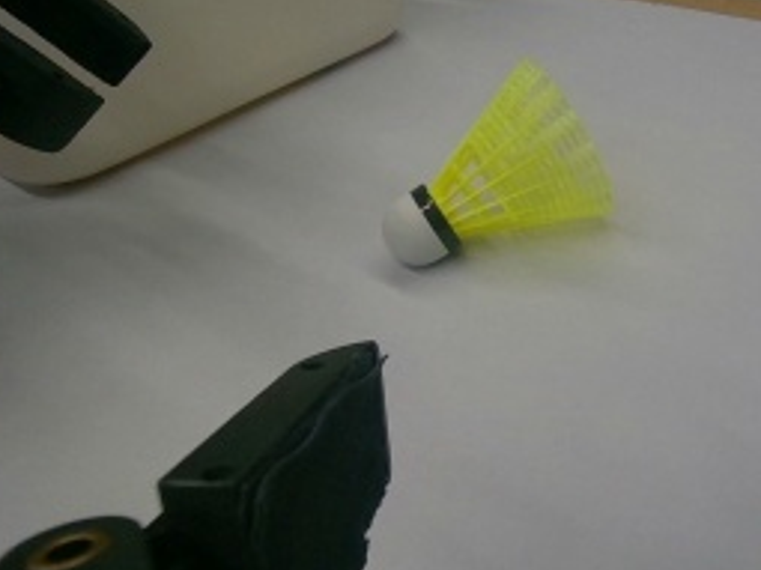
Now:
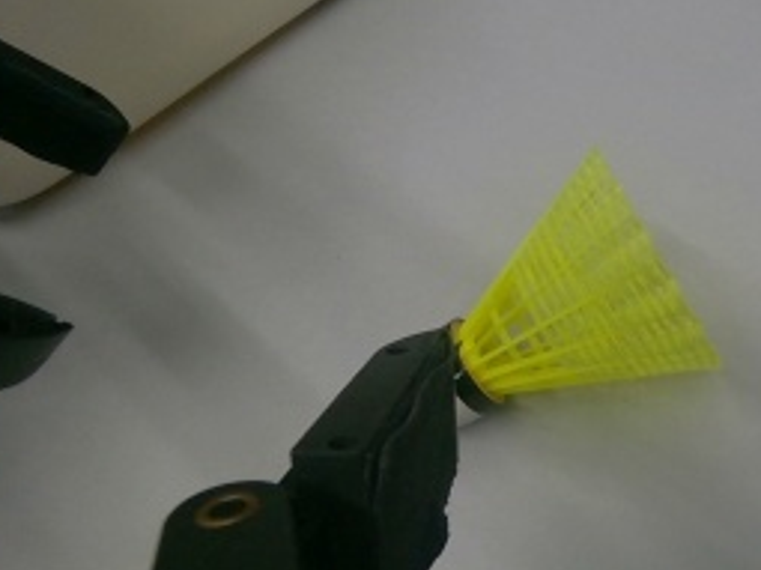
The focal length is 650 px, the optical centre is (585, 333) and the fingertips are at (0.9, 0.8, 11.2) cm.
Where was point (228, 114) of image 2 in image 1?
[238, 136]
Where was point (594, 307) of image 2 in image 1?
[537, 162]
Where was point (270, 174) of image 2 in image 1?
[270, 163]
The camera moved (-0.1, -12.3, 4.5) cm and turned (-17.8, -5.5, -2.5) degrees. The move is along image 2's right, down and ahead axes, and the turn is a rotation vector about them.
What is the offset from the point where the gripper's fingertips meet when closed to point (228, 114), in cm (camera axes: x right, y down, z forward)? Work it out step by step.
Same point in image 1: (238, 136)
Lens distortion: small
With the camera's turn undone = (238, 136) rotated by (17.8, 5.5, 2.5) degrees = (281, -116)
Shift in y = -116 - 114 = -230 px
Pixels from centre = -116 - 333 = -449 px
Depth = (focal length · move down - pixels from centre · move ahead) / shift = (650 · (-12.3) - (-449) · 4.5) / (-230) = (-7995 - (-2020.5)) / (-230) = -5974.5 / (-230) = 26.0 cm
Right of the camera = (x - centre x) · depth / focal length = (228 - 585) · 26.0 / 650 = -14.3 cm
Down from the camera = (y - centre y) · depth / focal length = (114 - 333) · 26.0 / 650 = -8.8 cm
Offset = (right, down, depth) - fingertips = (-14.3, -8.8, 26.0) - (0.9, 0.8, 11.2) = (-15.2, -9.6, 14.8) cm
Would closing now pinch that exact spot? no
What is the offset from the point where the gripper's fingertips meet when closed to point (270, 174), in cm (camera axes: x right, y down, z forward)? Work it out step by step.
Same point in image 1: (270, 163)
Lens distortion: small
With the camera's turn undone = (270, 163) rotated by (17.8, 5.5, 2.5) degrees = (318, -81)
Shift in y = -81 - 174 = -255 px
Pixels from centre = -81 - 333 = -414 px
Depth = (focal length · move down - pixels from centre · move ahead) / shift = (650 · (-12.3) - (-414) · 4.5) / (-255) = (-7995 - (-1863)) / (-255) = -6132 / (-255) = 24.0 cm
Right of the camera = (x - centre x) · depth / focal length = (270 - 585) · 24.0 / 650 = -11.6 cm
Down from the camera = (y - centre y) · depth / focal length = (174 - 333) · 24.0 / 650 = -5.9 cm
Offset = (right, down, depth) - fingertips = (-11.6, -5.9, 24.0) - (0.9, 0.8, 11.2) = (-12.5, -6.7, 12.8) cm
Would closing now pinch that exact spot? no
